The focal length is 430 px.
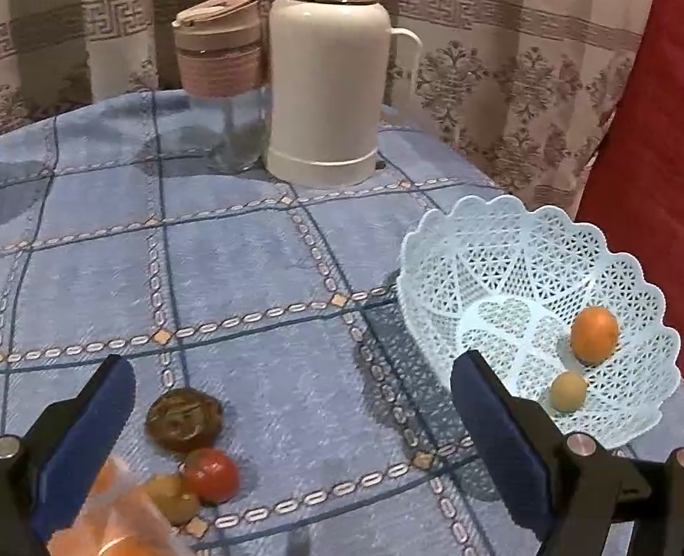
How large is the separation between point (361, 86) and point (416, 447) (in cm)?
30.6

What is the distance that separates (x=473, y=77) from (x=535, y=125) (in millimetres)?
155

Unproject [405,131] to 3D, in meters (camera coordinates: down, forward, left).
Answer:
(-0.191, 0.537, -0.087)

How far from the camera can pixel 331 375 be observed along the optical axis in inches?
10.36

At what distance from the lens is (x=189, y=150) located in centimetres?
45.1

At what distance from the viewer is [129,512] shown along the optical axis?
0.15 meters

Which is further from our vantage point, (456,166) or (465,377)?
(456,166)

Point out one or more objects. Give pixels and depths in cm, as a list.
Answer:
- dark brown fruit (183, 418): 20.7 cm
- basket (637, 280): 28.2 cm
- plastic bag (122, 543): 13.5 cm
- cup (221, 78): 34.4 cm
- red tomato (212, 475): 18.8 cm
- flask (327, 64): 34.3 cm

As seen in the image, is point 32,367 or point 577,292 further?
point 577,292

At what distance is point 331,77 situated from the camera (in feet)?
1.16

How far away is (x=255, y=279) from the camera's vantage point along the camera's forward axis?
313mm

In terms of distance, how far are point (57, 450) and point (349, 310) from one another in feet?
0.81

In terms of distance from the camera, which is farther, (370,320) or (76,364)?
(370,320)

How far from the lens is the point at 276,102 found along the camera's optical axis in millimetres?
381

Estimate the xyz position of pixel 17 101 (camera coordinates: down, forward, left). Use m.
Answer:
(-0.236, 0.424, 0.441)

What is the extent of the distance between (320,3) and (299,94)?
0.09 meters

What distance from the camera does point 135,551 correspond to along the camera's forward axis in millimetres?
135

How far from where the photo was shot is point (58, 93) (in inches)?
17.84
